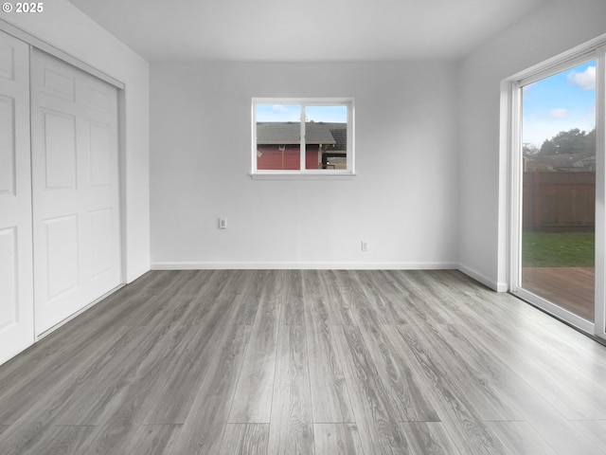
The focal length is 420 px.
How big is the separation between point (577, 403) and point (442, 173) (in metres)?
3.54

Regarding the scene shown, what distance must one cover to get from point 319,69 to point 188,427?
4.36 metres

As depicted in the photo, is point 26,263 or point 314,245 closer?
point 26,263

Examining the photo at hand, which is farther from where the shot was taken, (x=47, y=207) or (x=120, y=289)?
(x=120, y=289)

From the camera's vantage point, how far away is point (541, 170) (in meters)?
3.65

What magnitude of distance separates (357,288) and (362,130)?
2009 millimetres

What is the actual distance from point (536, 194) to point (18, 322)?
13.5 ft

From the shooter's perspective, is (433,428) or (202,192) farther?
(202,192)

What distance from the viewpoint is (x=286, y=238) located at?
17.2 ft

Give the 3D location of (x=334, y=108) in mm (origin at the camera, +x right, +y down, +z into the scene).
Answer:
(399, -1494, 5281)

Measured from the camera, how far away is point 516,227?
13.4 feet

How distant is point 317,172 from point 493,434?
3.87 m

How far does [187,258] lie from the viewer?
5.21 m

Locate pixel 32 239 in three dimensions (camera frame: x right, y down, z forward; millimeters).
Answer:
(-1812, 79, 2816)

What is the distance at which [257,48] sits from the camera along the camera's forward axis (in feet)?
15.0

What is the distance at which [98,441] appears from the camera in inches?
67.4

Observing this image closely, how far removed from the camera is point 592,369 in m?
2.40

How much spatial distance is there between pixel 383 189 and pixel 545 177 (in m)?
1.95

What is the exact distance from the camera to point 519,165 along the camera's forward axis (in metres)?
4.03

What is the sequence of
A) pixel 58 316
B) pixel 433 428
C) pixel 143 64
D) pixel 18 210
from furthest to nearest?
1. pixel 143 64
2. pixel 58 316
3. pixel 18 210
4. pixel 433 428

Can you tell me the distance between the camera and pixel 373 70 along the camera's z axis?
16.8 feet

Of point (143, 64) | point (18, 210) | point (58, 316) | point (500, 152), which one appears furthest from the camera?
point (143, 64)

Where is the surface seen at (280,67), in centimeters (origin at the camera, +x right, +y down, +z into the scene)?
(-27, -194, 510)
